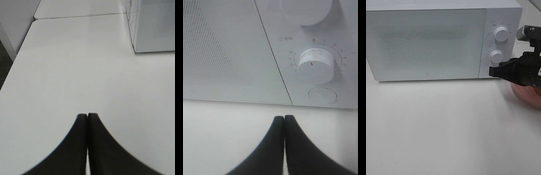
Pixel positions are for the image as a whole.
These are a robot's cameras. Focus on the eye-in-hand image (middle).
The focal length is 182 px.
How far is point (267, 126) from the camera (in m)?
0.277
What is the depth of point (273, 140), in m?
0.085
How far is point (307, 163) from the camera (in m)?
0.066
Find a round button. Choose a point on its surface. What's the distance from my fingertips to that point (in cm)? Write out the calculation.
Where the fingertips would meet: at (281, 128), depth: about 12.0 cm
Round button: at (322, 95), depth: about 23.4 cm
Forward = object depth - fingertip depth = 23.4 - 12.0 = 11.4 cm
Right of the fingertips: about 5.3 cm
Down from the fingertips: about -1.3 cm
Total distance = sqrt(forward^2 + right^2 + down^2) = sqrt(11.4^2 + 5.3^2 + (-1.3)^2) = 12.6 cm
